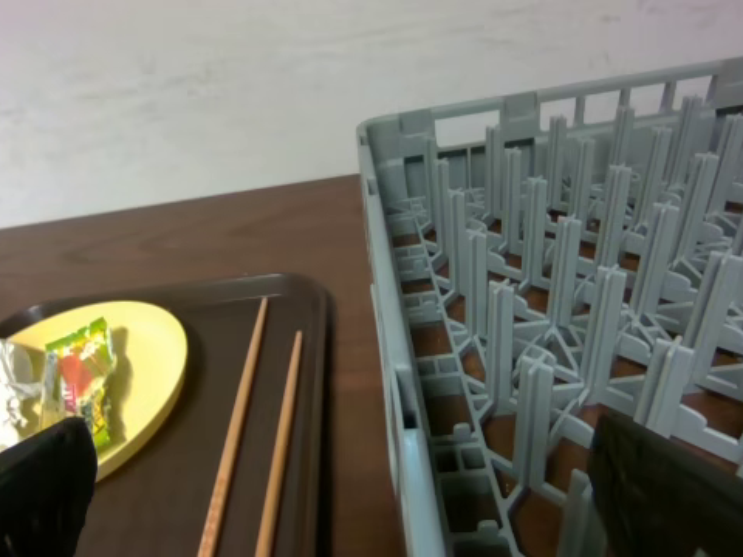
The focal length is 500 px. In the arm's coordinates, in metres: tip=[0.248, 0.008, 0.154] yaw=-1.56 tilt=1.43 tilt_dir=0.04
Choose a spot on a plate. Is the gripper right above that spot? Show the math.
Plate: pixel (157, 359)
Spot straight below the gripper: below the image
Error right in the image ≈ -0.159 m
Error up in the image ≈ 0.214 m
Image right, in the arm's axes = (cos(yaw), sin(yaw)) = (cos(-1.56), sin(-1.56)) = (0.011, -1.000)
Image up, in the arm's axes = (-sin(yaw), cos(yaw)) = (1.000, 0.011)
Move = error right × image right + error up × image up = -0.159 × (0.011, -1.000) + 0.214 × (1.000, 0.011) = (0.212, 0.161) m
Target = tip + move = (0.248, 0.008) + (0.212, 0.161) = (0.460, 0.169) m
Distance to move = √(0.212² + 0.161²) = 0.266 m
Lined up (within 0.02 m)? 0.266 ≥ 0.02, so no
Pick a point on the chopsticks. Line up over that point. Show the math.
Chopsticks: pixel (239, 415)
Spot straight below the gripper: below the image
Error right in the image ≈ -0.088 m
Error up in the image ≈ 0.156 m
Image right, in the arm's axes = (cos(yaw), sin(yaw)) = (cos(-1.56), sin(-1.56)) = (0.011, -1.000)
Image up, in the arm's axes = (-sin(yaw), cos(yaw)) = (1.000, 0.011)
Move = error right × image right + error up × image up = -0.088 × (0.011, -1.000) + 0.156 × (1.000, 0.011) = (0.155, 0.090) m
Target = tip + move = (0.248, 0.008) + (0.155, 0.090) = (0.403, 0.098) m
Distance to move = √(0.155² + 0.090²) = 0.179 m
Lined up before moving (within 0.02 m)? 0.179 ≥ 0.02, so no
